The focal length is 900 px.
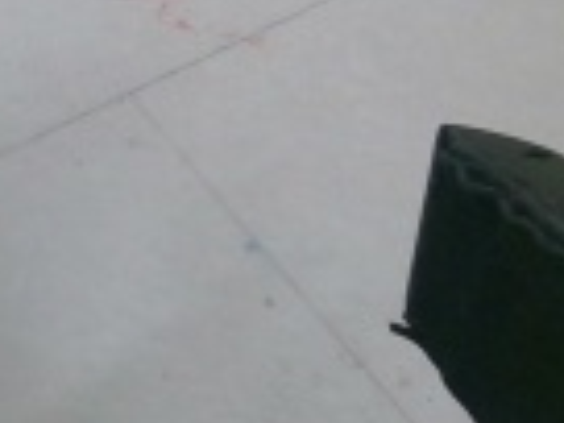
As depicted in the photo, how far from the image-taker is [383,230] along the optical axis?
18.3 cm

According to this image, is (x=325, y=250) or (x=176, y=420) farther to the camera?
(x=325, y=250)

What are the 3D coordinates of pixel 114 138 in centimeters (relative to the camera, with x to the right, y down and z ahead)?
(-3.4, -1.5, 18.1)

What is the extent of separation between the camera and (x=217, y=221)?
17.5 cm

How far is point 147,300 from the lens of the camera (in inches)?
6.39

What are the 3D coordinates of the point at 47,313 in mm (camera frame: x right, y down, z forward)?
(-42, 18, 156)

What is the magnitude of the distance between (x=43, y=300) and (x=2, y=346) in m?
0.01

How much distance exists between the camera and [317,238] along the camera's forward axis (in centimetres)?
17.8

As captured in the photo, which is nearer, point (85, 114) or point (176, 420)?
point (176, 420)

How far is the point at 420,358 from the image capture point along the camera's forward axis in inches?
6.64

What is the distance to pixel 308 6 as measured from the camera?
0.701 ft

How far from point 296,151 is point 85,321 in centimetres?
5.8

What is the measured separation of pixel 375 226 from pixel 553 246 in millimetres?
91

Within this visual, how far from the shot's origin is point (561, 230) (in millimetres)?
92

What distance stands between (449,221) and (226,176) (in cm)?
7.9

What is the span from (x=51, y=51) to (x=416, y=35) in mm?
82

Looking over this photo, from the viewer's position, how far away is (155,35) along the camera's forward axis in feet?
0.66

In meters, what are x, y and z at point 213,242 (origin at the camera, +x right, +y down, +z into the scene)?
(-0.013, 0.006, 0.172)

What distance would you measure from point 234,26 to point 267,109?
2.4cm

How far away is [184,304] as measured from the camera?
0.537ft
